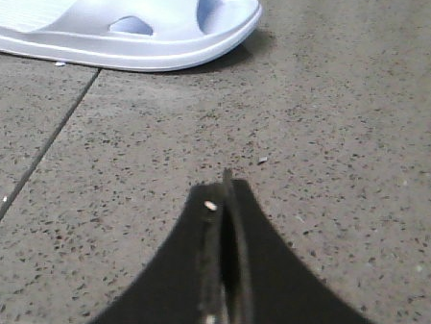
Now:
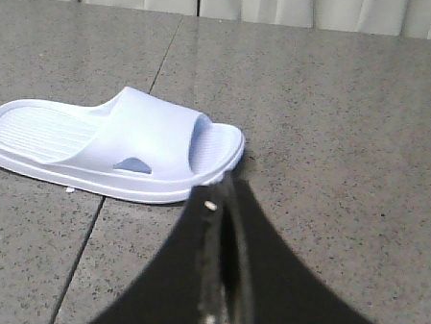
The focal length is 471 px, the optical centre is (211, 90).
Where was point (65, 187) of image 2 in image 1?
[54, 62]
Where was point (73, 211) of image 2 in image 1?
[63, 79]
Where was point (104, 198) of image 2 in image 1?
[99, 70]
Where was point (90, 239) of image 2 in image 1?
[83, 101]
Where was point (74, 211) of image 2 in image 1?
[64, 80]
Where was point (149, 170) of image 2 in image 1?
[150, 31]
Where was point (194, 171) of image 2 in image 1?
[205, 31]
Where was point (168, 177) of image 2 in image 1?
[174, 37]
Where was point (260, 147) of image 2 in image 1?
[280, 29]
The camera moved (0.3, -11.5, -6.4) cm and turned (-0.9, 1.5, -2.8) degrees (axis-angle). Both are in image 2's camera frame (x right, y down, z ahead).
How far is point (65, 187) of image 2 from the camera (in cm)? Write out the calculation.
In image 1: (54, 62)
Lens distortion: small
With the camera's turn undone = (54, 62) rotated by (0.9, -1.5, 2.8) degrees = (42, 46)
Shift in y = 46 - 187 = -141 px
Pixels from centre = 46 - 90 = -44 px
Depth = (focal length * move down - pixels from centre * move ahead) / shift = (471 * (-11.5) - (-44) * (-6.4)) / (-141) = (-5416.5 - 281.6) / (-141) = -5698.1 / (-141) = 40.4 cm
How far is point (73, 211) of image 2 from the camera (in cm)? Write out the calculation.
In image 1: (63, 79)
Lens distortion: small
With the camera's turn undone = (63, 79) rotated by (0.9, -1.5, 2.8) degrees = (50, 64)
Shift in y = 64 - 211 = -147 px
Pixels from centre = 64 - 90 = -26 px
Depth = (focal length * move down - pixels from centre * move ahead) / shift = (471 * (-11.5) - (-26) * (-6.4)) / (-147) = (-5416.5 - 166.4) / (-147) = -5582.9 / (-147) = 38.0 cm
